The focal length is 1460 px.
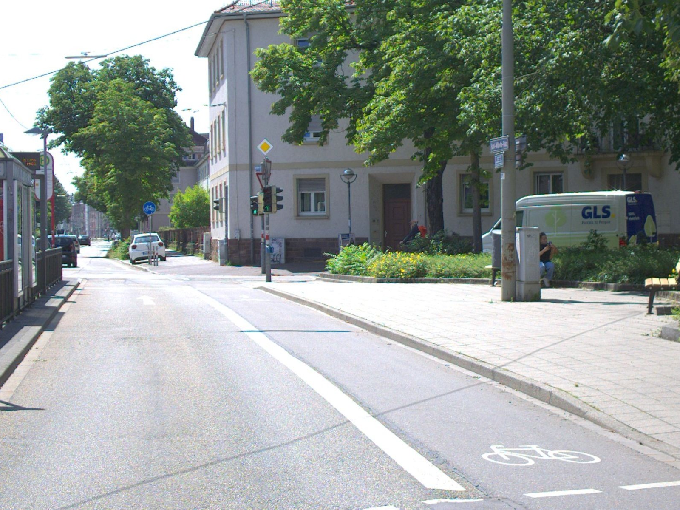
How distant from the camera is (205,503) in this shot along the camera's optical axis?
8401 mm

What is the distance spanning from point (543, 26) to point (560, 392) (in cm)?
1883

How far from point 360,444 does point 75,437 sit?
7.13ft

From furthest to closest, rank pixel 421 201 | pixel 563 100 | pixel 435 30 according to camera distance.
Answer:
1. pixel 421 201
2. pixel 435 30
3. pixel 563 100

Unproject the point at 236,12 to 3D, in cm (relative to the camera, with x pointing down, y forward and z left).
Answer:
(-984, 5930, 420)

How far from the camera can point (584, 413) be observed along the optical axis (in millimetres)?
12512

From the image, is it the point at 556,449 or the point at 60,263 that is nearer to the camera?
the point at 556,449

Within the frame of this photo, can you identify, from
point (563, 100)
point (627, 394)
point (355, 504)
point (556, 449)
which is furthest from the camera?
point (563, 100)

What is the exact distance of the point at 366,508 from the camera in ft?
27.6

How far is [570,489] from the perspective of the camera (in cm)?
904

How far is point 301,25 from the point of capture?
51.7m

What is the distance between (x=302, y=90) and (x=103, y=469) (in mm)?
43307

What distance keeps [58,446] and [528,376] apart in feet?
18.6

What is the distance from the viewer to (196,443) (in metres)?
10.7

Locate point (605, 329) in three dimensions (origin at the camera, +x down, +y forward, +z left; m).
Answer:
(0.98, 19.35, -3.52)

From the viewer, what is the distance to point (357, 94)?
51.1 metres

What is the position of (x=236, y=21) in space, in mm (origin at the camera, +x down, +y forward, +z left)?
(-9607, 60205, 4292)

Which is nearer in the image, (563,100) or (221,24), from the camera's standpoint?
(563,100)

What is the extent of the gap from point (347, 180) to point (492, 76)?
22.6 meters

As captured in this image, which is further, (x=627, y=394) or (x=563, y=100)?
(x=563, y=100)

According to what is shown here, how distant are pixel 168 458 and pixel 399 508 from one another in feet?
7.19

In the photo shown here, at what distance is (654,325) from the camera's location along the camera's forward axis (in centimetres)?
1960

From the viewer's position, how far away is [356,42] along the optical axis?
51.8m
